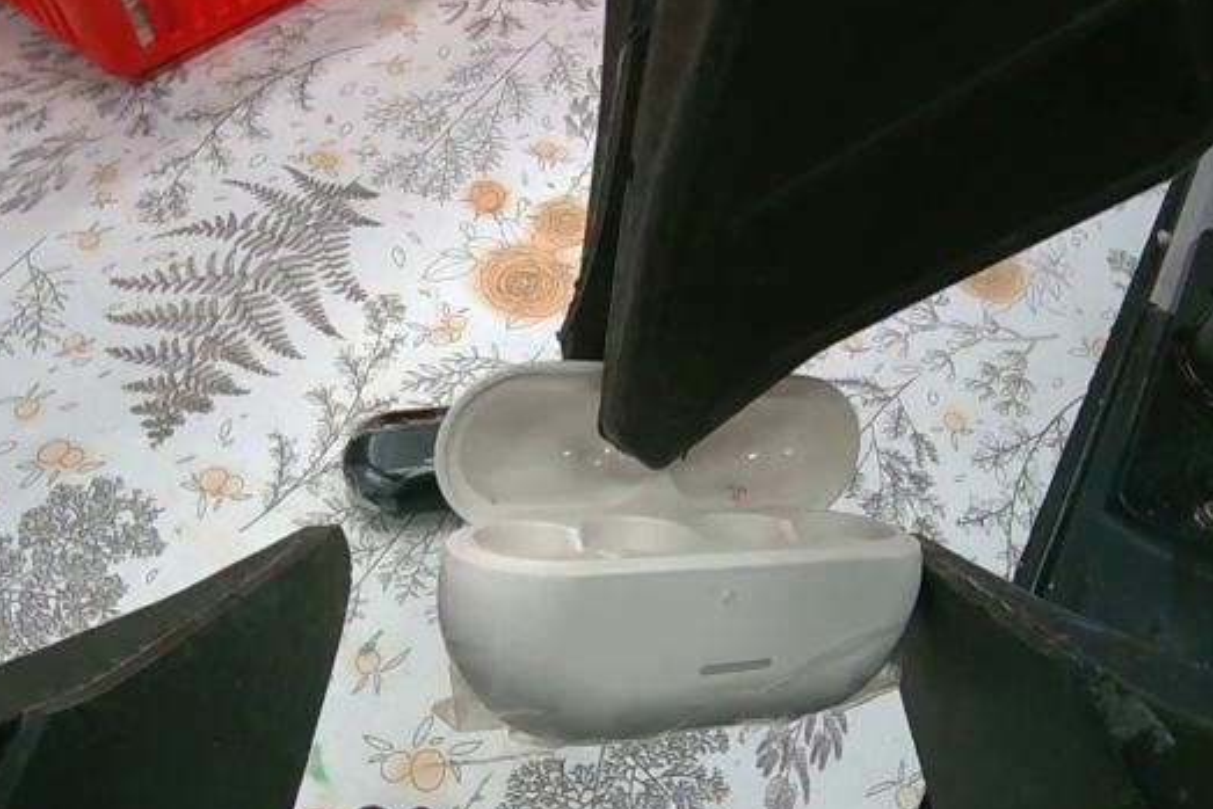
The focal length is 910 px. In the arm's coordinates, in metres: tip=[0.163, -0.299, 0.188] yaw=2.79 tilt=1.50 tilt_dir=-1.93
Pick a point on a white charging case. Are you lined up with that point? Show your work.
White charging case: pixel (627, 601)
Spot straight below the gripper: (613, 551)
Gap right in the image: about -0.003 m
Gap up in the image: about -0.027 m
Image right, in the arm's axes = (cos(yaw), sin(yaw)) = (cos(2.79), sin(2.79)) = (-0.939, 0.344)
Image up, in the arm's axes = (-sin(yaw), cos(yaw)) = (-0.344, -0.939)
Move = gap right * image right + gap up * image up = -0.003 * (-0.939, 0.344) + (-0.027) * (-0.344, -0.939) = (0.012, 0.024) m
Target = tip + move = (0.163, -0.299) + (0.012, 0.024) = (0.175, -0.275) m
Length of the move = sqrt(0.012^2 + 0.024^2) = 0.027 m
Lined up (within 0.02 m)? 0.027 >= 0.02, so no
